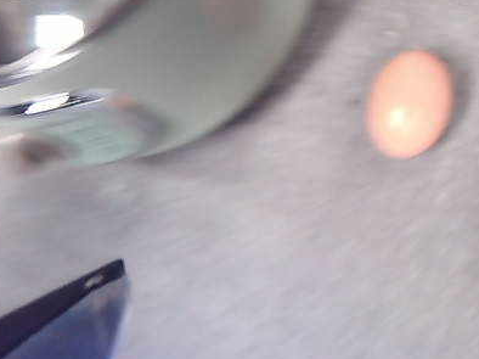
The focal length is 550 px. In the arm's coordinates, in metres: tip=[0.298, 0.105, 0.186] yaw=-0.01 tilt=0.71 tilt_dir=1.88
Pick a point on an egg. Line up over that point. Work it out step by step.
Egg: at (411, 96)
Going straight down, the gripper lands at: (403, 310)
Offset right in the image ≈ 0.013 m
Offset up in the image ≈ 0.107 m
Image right, in the arm's axes = (cos(yaw), sin(yaw)) = (cos(-0.01), sin(-0.01)) = (1.000, -0.010)
Image up, in the arm's axes = (-sin(yaw), cos(yaw)) = (0.010, 1.000)
Move = offset right × image right + offset up × image up = 0.013 × (1.000, -0.010) + 0.107 × (0.010, 1.000) = (0.014, 0.107) m
Goal = tip + move = (0.298, 0.105) + (0.014, 0.107) = (0.312, 0.212) m
Distance to move = √(0.014² + 0.107²) = 0.108 m
Lined up before the move (within 0.02 m)? 0.108 ≥ 0.02, so no
